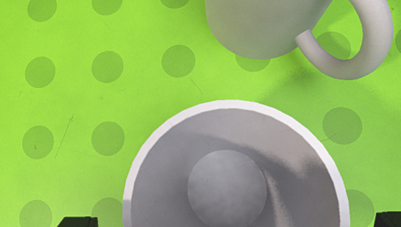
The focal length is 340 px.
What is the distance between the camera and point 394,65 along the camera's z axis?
0.702 feet

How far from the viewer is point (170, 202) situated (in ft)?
0.548

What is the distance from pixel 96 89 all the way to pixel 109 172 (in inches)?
2.16

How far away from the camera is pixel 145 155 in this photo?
0.120 meters

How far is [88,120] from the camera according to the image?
220 millimetres

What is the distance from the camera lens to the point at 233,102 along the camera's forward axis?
0.121 m

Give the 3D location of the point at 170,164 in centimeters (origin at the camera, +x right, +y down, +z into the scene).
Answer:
(-1.4, 2.3, 15.7)

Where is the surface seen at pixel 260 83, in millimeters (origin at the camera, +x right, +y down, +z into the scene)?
(37, -19, 217)

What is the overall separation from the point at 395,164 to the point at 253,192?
0.083 meters

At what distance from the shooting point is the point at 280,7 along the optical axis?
146mm

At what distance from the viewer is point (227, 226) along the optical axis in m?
0.202

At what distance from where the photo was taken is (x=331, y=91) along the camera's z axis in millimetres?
214
